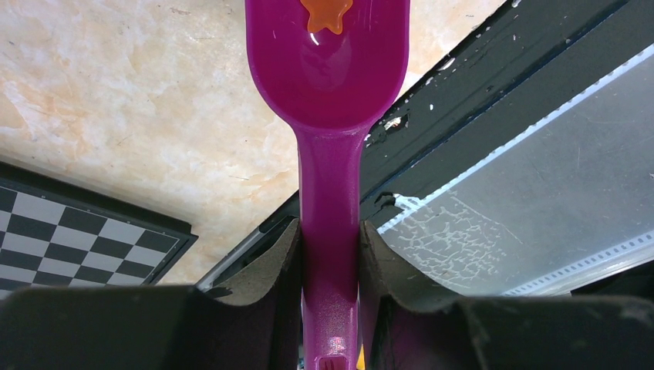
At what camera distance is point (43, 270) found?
38.3 centimetres

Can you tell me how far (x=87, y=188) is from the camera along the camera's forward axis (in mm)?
321

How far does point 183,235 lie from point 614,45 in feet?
1.403

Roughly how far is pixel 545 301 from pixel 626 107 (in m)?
0.381

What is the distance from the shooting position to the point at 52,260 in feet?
1.210

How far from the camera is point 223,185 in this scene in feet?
1.111

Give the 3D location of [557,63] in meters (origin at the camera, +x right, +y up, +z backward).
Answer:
(0.181, 0.098, -0.265)

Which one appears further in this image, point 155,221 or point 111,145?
point 155,221

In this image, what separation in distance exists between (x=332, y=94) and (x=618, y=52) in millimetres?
281

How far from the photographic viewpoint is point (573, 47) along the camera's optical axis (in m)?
0.255

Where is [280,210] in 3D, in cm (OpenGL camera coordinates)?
(-5.9, -2.9, -38.0)

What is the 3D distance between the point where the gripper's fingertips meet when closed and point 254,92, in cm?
16.1

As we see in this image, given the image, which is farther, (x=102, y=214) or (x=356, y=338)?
(x=102, y=214)

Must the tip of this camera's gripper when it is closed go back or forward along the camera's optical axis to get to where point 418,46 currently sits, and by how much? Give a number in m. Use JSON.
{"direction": "forward", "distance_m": 0.100}

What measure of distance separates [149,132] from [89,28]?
8.7 centimetres

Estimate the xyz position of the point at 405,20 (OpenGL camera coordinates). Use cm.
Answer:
(2.5, 5.6, -11.3)

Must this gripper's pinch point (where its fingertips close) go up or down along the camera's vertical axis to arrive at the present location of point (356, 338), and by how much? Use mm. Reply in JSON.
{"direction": "down", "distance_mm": 42}

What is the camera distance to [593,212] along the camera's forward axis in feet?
1.428

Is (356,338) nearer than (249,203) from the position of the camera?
Yes

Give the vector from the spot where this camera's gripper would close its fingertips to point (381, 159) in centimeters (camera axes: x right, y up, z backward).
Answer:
(4.8, 4.5, -18.1)

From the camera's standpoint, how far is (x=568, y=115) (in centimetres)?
30.7

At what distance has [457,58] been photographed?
259mm

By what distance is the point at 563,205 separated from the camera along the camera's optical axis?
41.6 cm

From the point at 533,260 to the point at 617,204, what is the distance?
143 millimetres

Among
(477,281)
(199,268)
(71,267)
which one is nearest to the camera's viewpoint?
(71,267)

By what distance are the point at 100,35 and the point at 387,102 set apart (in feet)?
0.710

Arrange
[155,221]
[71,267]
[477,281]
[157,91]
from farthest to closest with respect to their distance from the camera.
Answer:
[477,281], [71,267], [155,221], [157,91]
